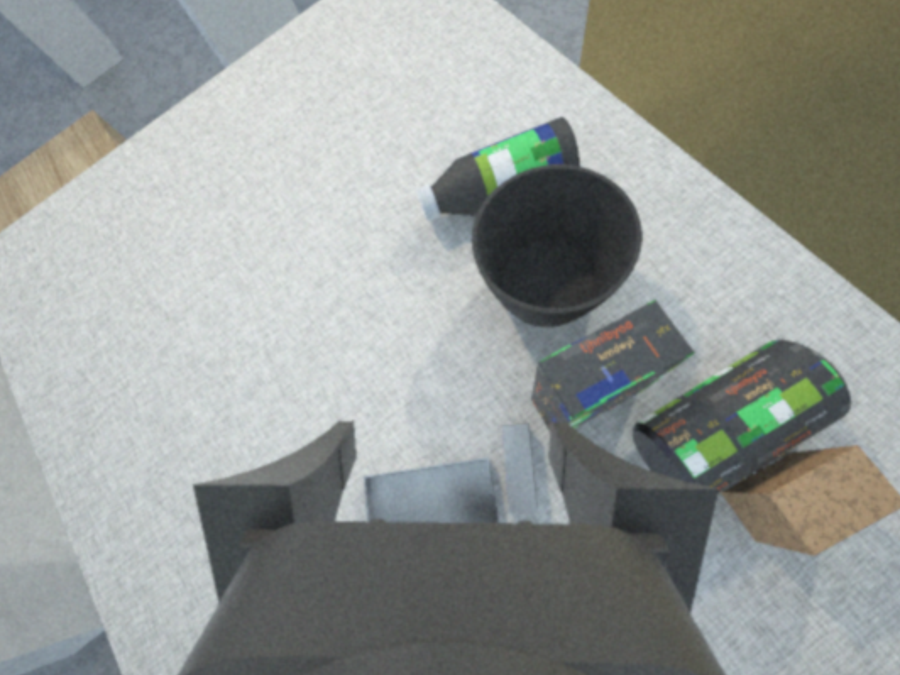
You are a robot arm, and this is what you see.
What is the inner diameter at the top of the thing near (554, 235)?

Approximately 11.3 cm

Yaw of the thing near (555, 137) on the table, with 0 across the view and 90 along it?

Approximately 19°

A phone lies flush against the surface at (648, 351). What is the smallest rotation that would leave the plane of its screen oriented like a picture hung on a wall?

Approximately 90°

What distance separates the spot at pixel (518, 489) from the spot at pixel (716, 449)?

Approximately 13.5 cm

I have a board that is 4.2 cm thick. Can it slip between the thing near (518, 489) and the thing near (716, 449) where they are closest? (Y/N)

Y

